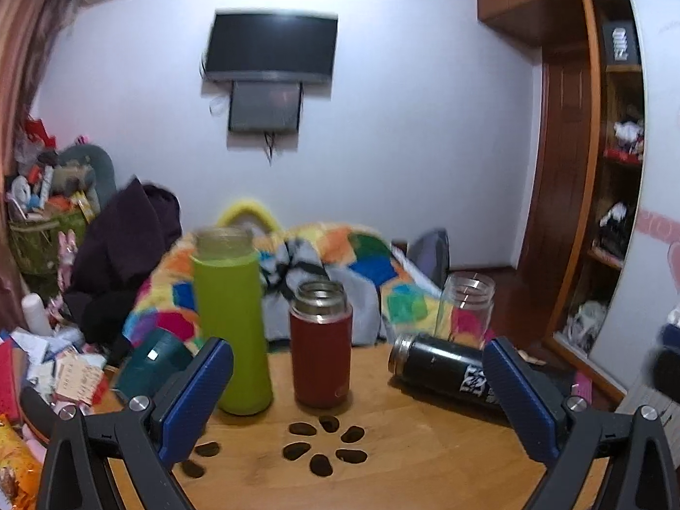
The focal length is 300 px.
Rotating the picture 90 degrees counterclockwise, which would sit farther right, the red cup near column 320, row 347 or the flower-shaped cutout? the flower-shaped cutout
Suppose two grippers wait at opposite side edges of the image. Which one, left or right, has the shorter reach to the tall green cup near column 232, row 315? left
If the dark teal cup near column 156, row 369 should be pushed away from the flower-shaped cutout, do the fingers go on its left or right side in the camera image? right
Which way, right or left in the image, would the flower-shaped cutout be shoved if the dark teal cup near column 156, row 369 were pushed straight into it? right
